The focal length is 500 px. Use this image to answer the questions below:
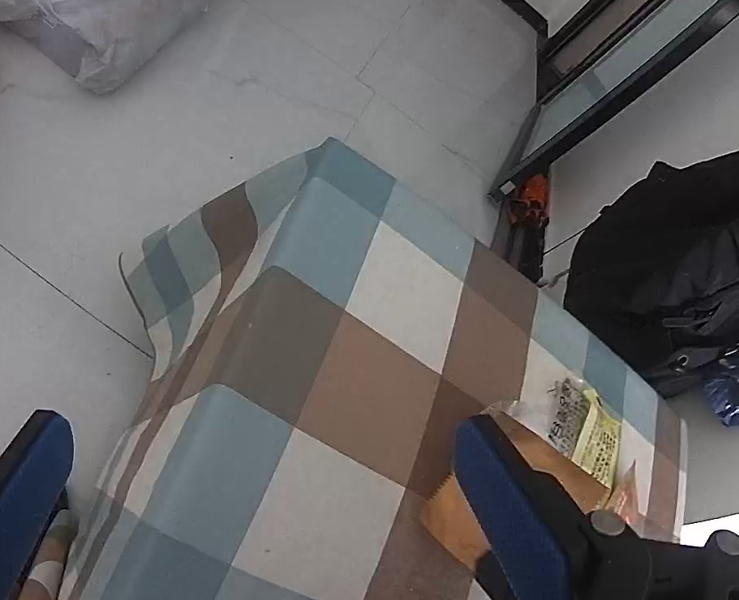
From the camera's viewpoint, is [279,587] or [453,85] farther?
[453,85]

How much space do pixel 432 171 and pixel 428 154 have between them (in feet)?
0.16

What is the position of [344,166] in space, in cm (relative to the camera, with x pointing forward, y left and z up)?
(27.2, 1.3, 7.4)

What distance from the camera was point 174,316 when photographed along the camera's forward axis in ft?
1.50

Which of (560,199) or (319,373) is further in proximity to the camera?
(560,199)

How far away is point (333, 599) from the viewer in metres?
0.18

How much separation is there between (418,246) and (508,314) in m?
0.08

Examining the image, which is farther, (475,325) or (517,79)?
(517,79)

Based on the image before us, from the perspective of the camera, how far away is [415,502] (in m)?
0.22

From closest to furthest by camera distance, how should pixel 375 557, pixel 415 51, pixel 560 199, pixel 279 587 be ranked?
1. pixel 279 587
2. pixel 375 557
3. pixel 560 199
4. pixel 415 51

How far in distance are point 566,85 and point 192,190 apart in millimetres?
1223

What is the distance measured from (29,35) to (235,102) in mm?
385

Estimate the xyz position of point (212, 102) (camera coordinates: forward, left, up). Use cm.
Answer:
(78.7, 26.0, 34.4)

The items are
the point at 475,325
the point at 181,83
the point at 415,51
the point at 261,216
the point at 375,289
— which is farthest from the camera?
the point at 415,51

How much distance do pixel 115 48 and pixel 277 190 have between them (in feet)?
1.72

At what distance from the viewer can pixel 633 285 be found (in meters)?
0.52

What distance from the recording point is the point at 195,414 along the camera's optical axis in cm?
18.2

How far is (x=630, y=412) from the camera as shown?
364mm

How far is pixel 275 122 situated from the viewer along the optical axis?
852mm

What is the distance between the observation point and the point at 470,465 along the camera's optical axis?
0.350ft

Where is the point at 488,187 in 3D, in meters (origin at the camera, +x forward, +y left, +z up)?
(1.147, -0.290, 0.260)

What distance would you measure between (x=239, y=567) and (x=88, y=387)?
0.46 m

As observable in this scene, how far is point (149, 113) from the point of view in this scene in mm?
705
